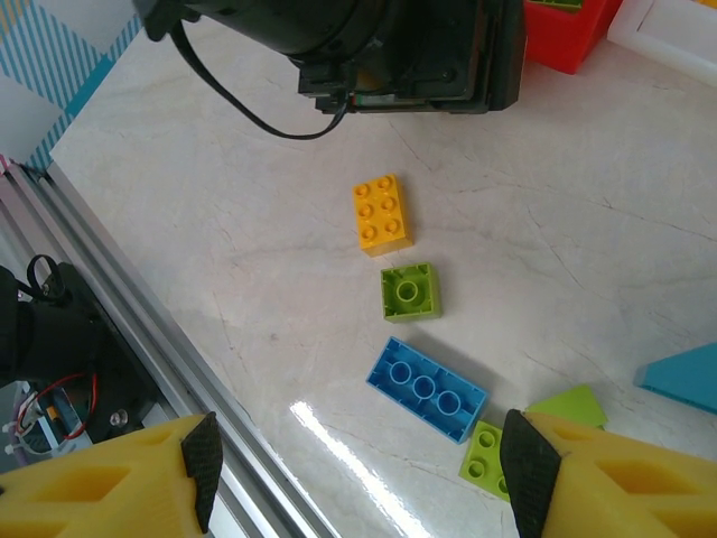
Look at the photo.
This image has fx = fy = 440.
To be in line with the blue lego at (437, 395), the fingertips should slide 0.05 m to the right.
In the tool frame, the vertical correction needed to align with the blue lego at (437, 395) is 0.10 m down.
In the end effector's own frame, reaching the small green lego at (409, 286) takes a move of 0.03 m to the right, 0.06 m down and 0.17 m forward.
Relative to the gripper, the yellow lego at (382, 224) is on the right.
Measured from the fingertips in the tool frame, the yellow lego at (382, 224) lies 0.02 m to the right, 0.03 m down and 0.21 m forward.
